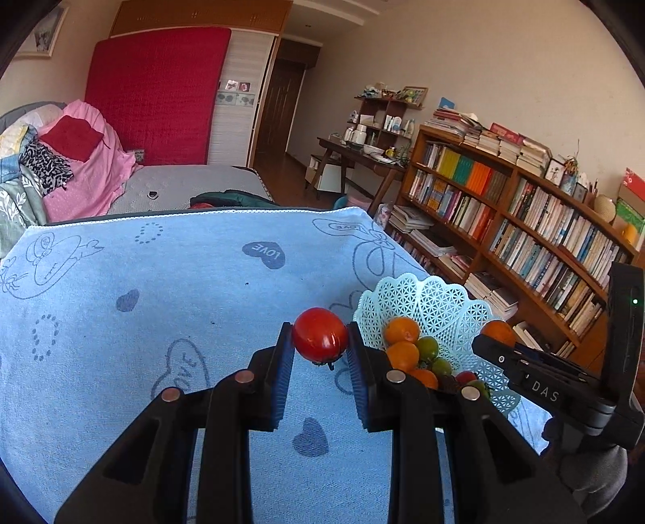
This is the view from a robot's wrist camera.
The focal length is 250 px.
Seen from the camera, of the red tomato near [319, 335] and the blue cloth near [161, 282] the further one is the blue cloth.
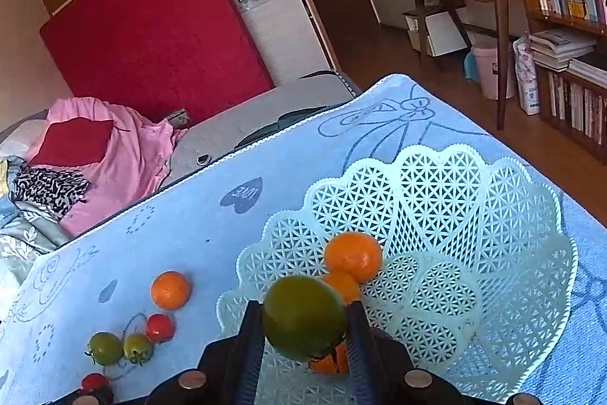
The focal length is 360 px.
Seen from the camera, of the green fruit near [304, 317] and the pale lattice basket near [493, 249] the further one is the pale lattice basket.
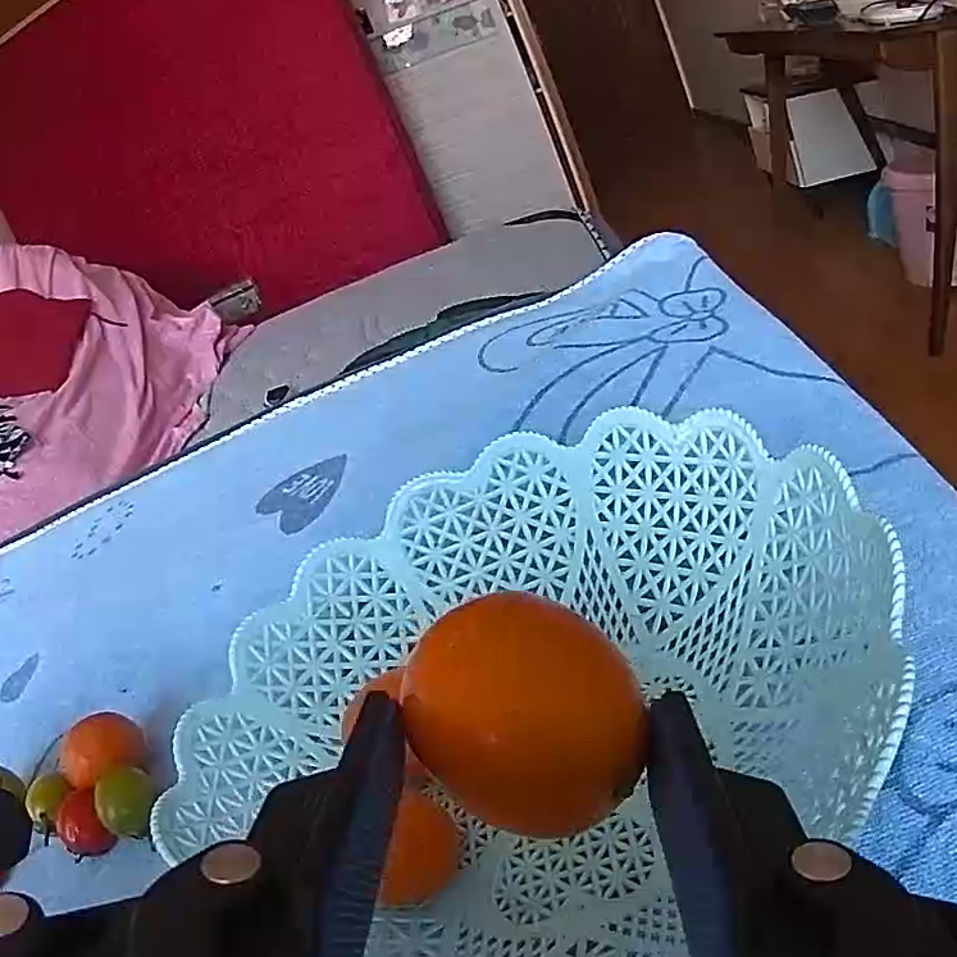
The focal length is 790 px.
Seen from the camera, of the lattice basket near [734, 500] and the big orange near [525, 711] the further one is the lattice basket.
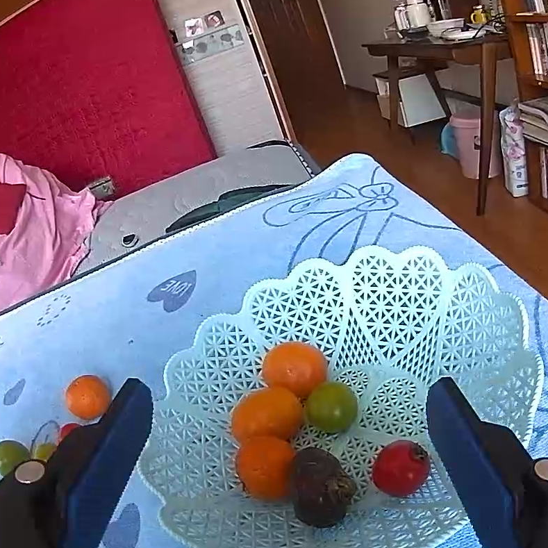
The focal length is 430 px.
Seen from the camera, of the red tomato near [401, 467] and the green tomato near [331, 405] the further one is the green tomato.
